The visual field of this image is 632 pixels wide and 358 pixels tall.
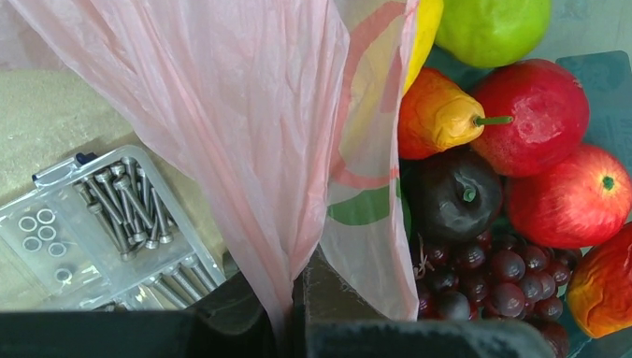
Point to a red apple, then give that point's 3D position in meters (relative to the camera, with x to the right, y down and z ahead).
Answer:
[570,199], at (0.165, 0.013, 0.257)

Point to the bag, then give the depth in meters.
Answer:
[224,81], 0.113 meters

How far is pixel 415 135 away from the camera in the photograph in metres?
0.228

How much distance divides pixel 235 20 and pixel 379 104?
0.187ft

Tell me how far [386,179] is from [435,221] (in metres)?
0.119

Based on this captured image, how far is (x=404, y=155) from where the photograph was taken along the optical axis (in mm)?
250

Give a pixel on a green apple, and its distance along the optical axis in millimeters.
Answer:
[491,3], 213 millimeters

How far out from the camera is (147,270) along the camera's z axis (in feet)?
0.807

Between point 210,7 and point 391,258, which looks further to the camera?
point 391,258

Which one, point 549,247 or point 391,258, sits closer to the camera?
point 391,258

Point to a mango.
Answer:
(631, 273)

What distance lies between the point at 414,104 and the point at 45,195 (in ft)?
0.693

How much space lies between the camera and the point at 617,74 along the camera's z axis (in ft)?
0.829

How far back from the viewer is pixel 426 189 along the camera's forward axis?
248 mm

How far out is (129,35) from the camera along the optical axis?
4.25 inches

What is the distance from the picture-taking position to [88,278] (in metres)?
0.241

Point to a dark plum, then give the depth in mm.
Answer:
(454,193), 245 mm

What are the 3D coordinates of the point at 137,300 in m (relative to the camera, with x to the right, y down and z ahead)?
(-0.111, 0.076, 0.253)

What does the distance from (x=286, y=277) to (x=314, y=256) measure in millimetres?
14

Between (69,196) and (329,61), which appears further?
(69,196)

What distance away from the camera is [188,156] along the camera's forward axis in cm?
9.9

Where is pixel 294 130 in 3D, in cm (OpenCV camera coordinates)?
(-0.6, -1.4, 11.3)
